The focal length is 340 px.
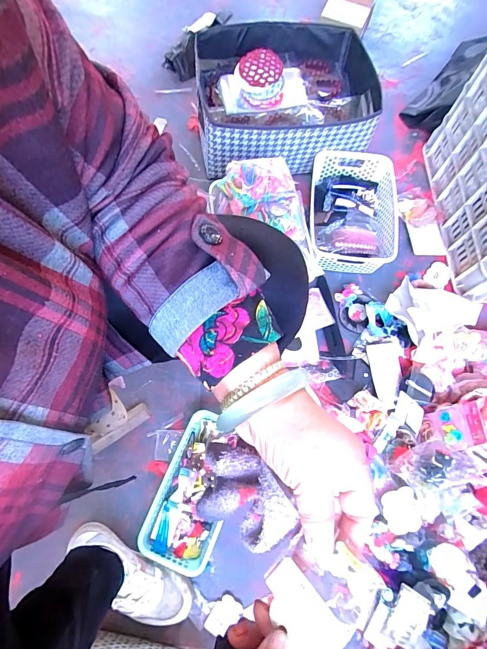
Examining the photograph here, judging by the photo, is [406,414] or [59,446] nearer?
[59,446]

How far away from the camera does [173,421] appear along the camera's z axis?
0.71 meters

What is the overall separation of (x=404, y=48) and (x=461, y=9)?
0.840 feet

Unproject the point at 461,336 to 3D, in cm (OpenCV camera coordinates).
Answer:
(47.7, 2.7, 73.8)

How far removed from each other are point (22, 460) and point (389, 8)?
152.0cm

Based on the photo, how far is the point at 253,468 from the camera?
23.6 cm

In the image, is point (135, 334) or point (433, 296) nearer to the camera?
point (135, 334)

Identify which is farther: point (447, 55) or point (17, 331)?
point (447, 55)

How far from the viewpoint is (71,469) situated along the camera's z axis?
25.0 cm

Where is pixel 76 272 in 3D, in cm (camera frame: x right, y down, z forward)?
(-11.1, -3.5, 22.5)

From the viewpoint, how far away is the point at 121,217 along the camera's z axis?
24.2cm

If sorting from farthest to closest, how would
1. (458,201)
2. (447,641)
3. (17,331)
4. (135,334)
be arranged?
(458,201)
(447,641)
(135,334)
(17,331)

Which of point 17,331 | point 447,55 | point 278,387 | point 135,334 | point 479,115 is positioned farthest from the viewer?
point 447,55

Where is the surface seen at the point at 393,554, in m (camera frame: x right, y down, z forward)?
(0.282, 0.434, 0.634)

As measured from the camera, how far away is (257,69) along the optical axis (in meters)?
0.76

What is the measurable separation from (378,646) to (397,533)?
186mm

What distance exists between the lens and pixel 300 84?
83.8cm

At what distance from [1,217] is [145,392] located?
1.983 feet

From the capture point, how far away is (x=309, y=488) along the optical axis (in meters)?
0.20

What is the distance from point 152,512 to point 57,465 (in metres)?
0.46

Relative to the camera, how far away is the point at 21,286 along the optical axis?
17.2 cm

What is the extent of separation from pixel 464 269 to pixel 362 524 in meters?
0.75

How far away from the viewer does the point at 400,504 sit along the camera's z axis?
0.64 metres
